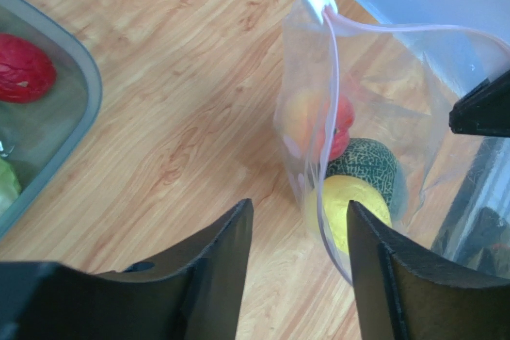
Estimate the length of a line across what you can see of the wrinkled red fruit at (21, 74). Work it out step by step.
Real span ≈ 6.3 cm
Edge pixels: (21, 39), (21, 103)
Span in the image = 103 - 39 = 64 px
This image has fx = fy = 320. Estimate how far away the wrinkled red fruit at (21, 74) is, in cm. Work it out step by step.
Distance = focal length × real span / span in the image = 320 × 6.3 / 64 = 31.5 cm
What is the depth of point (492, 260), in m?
0.44
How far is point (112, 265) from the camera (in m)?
0.35
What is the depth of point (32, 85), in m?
0.32
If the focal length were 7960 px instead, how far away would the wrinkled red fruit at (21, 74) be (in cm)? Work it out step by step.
Distance = focal length × real span / span in the image = 7960 × 6.3 / 64 = 783.6 cm
